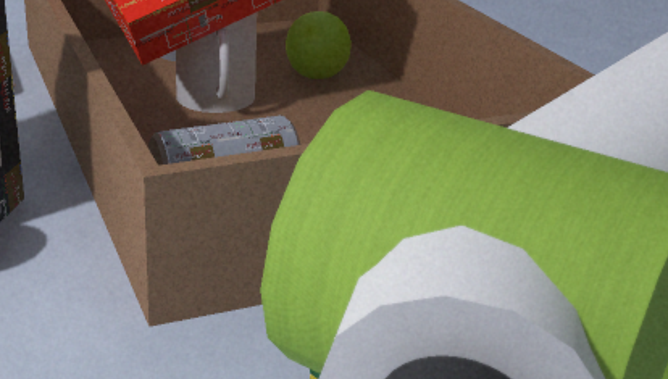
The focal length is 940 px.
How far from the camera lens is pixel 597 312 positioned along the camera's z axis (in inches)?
10.55

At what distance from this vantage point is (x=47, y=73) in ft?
3.248

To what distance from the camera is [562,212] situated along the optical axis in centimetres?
28.3

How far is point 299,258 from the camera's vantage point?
308 millimetres

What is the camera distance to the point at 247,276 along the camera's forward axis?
0.673m

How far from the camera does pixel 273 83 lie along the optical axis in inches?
41.60

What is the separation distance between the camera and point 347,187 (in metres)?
0.305

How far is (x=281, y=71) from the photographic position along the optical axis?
3.570 ft

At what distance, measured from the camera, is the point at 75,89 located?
82.2 cm
